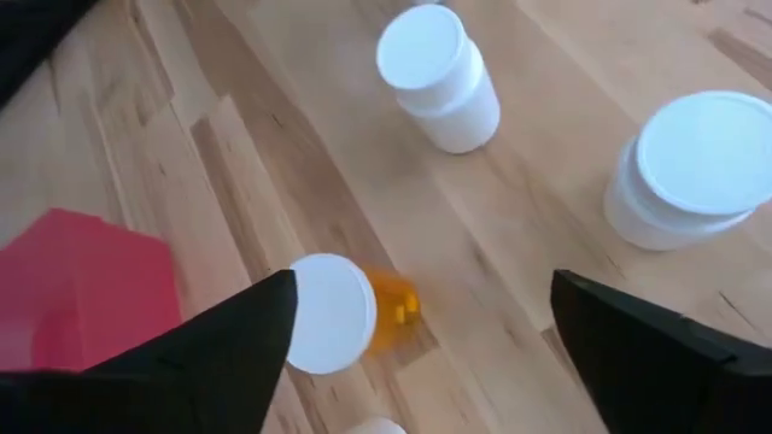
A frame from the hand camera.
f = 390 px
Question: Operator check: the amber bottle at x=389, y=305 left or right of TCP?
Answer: Hmm, left.

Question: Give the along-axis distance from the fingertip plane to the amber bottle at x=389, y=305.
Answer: Roughly 2.3 in.

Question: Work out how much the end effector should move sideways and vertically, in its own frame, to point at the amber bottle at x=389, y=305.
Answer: It's 0.5 in to the left and 1.8 in down in the gripper's frame.

